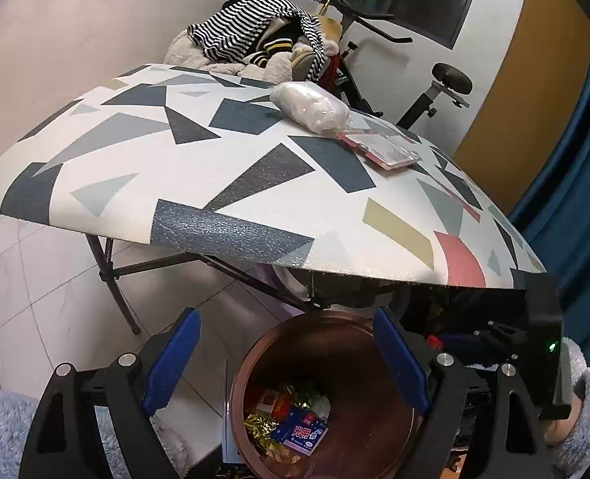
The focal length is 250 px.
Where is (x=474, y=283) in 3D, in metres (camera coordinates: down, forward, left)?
(0.051, 0.237, -0.211)

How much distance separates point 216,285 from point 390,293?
47.7 cm

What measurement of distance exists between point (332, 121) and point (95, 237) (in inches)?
15.10

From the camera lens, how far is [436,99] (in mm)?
1061

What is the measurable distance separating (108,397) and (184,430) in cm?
54.3

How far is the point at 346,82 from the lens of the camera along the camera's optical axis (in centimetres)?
109.0

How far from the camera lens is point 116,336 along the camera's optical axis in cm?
47.9

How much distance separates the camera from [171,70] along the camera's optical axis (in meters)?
0.46

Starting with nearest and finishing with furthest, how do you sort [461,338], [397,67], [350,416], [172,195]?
[172,195] → [461,338] → [350,416] → [397,67]

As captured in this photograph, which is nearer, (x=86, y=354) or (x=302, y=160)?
(x=302, y=160)

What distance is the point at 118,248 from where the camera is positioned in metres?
0.65

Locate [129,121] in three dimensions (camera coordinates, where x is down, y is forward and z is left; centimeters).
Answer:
(-14.6, 23.5, 20.2)

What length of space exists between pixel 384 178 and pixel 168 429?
0.64m

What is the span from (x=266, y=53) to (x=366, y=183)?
74.4 centimetres

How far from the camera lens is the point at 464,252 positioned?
0.26 m

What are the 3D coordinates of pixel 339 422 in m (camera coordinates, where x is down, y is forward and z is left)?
(0.370, 0.405, -0.094)

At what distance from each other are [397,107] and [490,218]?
1105 millimetres

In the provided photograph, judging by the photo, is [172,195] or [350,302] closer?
[172,195]

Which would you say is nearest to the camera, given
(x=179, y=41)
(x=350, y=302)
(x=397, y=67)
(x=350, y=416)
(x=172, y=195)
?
(x=172, y=195)

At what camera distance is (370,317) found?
1.702 feet

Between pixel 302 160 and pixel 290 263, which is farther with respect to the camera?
pixel 302 160

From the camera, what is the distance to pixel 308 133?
0.35 metres

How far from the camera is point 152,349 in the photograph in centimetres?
7.3
